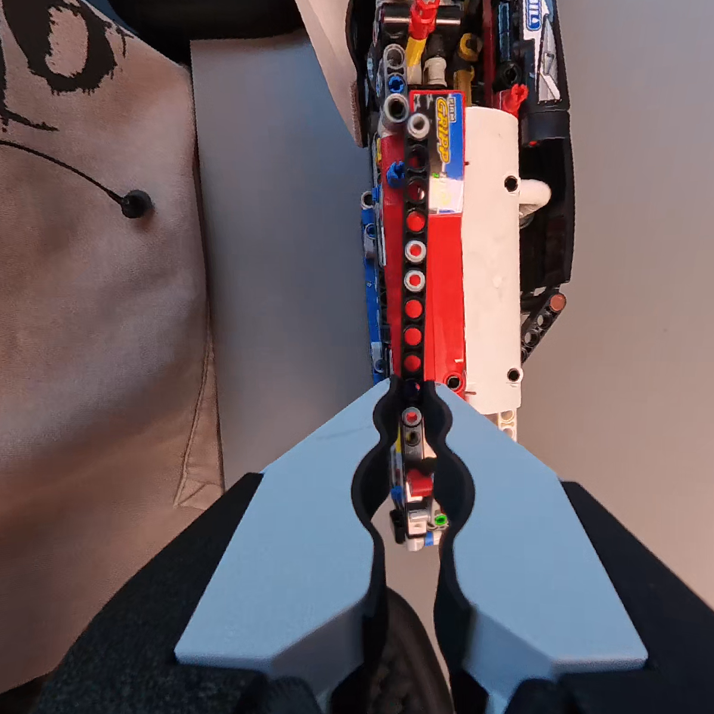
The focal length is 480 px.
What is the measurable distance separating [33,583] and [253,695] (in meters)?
0.291

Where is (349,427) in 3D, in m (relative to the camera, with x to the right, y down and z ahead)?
(-0.001, 0.017, 0.110)

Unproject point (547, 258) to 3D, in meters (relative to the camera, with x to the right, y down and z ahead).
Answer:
(0.070, -0.034, 0.172)

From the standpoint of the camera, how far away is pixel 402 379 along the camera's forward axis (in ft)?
0.477

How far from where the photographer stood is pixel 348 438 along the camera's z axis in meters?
0.106

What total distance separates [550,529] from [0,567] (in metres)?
0.302

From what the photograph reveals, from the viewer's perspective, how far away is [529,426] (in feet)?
0.788

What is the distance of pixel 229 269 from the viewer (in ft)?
1.116

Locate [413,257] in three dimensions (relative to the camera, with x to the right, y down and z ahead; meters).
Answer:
(0.018, -0.027, 0.144)

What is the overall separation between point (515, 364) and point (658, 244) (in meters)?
0.110

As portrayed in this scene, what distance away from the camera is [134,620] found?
0.067 m

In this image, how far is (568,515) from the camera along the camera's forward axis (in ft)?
0.257

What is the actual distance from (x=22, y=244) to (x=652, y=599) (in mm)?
314

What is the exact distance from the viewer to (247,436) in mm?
336

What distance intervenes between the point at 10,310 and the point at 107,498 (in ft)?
0.375

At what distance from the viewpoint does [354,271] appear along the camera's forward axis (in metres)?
0.292

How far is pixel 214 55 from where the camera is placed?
341 millimetres

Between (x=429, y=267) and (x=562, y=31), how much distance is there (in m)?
0.162
